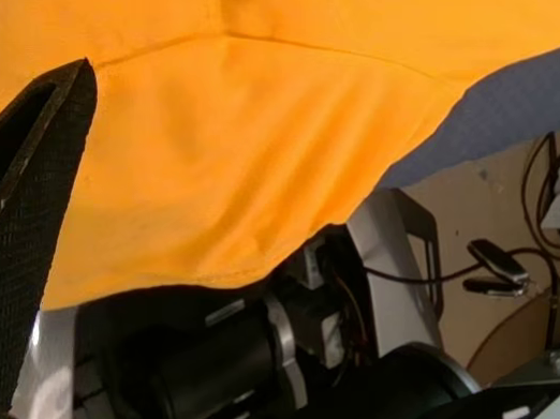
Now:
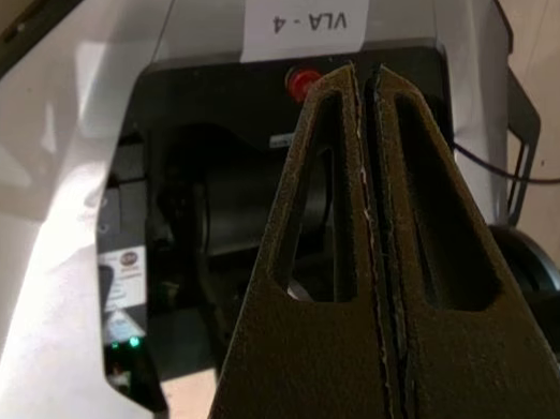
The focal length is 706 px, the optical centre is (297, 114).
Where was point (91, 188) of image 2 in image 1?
[60, 417]
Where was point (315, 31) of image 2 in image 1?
hidden
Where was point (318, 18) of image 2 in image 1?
hidden
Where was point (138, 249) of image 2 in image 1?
out of view
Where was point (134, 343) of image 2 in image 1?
out of view
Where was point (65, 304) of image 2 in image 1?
out of view
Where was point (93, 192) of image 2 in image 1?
out of view
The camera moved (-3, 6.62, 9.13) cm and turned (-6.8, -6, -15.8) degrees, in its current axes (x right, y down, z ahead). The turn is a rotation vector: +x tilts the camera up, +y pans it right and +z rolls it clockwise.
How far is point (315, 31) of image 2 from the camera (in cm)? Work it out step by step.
Same point in image 1: hidden, so can't triangulate
Estimated depth ~ 51.7 cm
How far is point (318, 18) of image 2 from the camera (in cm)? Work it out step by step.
Same point in image 1: hidden, so can't triangulate
Estimated depth ~ 51.4 cm
